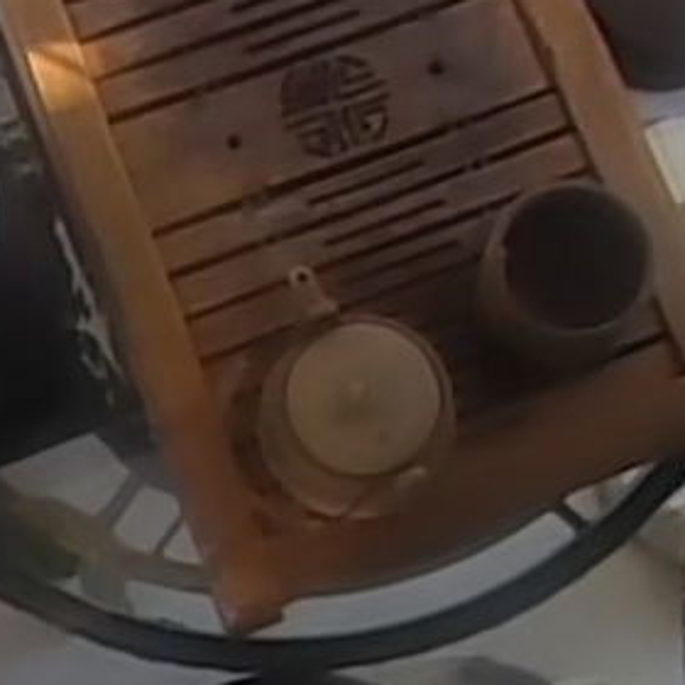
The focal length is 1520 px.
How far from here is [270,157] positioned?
2.610 feet

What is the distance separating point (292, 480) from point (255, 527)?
36mm

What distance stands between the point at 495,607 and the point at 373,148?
0.825 ft

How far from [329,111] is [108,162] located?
0.118m

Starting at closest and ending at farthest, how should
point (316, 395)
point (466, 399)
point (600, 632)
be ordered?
point (316, 395) → point (466, 399) → point (600, 632)

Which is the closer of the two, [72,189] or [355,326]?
[355,326]

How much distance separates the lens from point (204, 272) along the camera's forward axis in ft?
2.547

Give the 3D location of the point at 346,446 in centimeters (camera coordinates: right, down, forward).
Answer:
(0.2, 4.7, 69.4)

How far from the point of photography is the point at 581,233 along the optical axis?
72.5 centimetres

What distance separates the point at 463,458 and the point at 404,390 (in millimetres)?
69

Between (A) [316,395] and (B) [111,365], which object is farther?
(B) [111,365]

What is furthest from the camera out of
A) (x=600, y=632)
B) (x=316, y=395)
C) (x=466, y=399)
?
(x=600, y=632)

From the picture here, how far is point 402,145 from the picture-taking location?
799 millimetres

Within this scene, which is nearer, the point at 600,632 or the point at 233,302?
the point at 233,302

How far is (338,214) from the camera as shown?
2.579 feet

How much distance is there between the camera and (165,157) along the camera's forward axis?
0.794 metres

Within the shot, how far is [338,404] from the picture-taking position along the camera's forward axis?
2.283ft

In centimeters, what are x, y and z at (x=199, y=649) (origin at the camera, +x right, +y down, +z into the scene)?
(-7.5, 16.1, 78.8)

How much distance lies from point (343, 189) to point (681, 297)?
180mm

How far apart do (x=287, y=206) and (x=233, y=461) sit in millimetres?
138

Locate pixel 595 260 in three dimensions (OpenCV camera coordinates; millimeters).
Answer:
(119, -38, 722)

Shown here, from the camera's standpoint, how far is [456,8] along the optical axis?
82.2cm

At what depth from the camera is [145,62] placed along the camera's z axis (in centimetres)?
80.3
